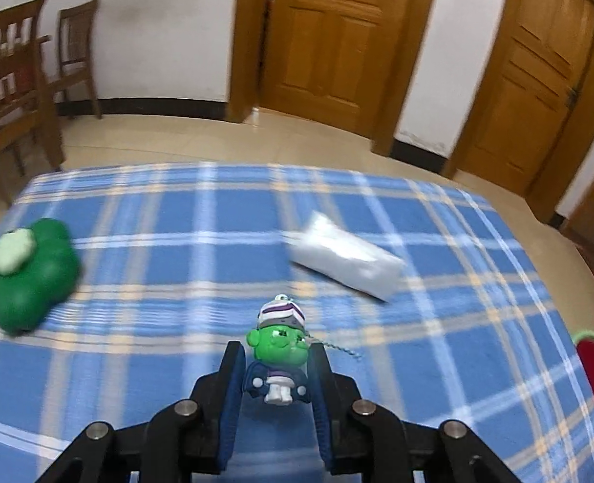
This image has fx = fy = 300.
Query: Give me the depth of the point at (528, 330).
Result: 7.7 inches
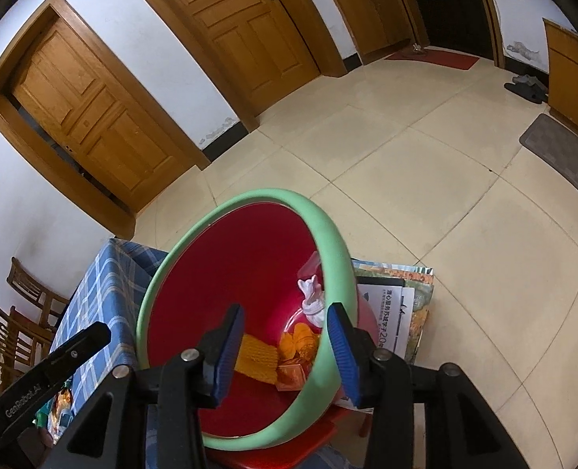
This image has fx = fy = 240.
Query: Give me the depth of the point at (295, 144).
Result: 50.7 inches
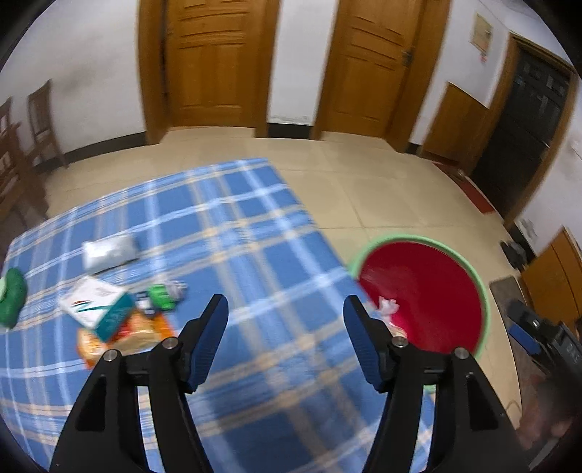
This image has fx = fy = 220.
Query: Give me the depth of the point at (114, 234).
Result: 8.9 inches
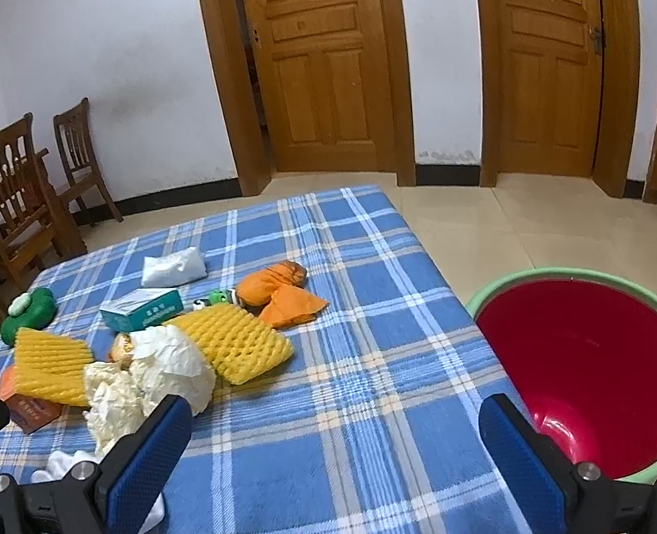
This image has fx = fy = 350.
Query: Give me the depth of the point at (261, 138).
Result: 78.7 inches
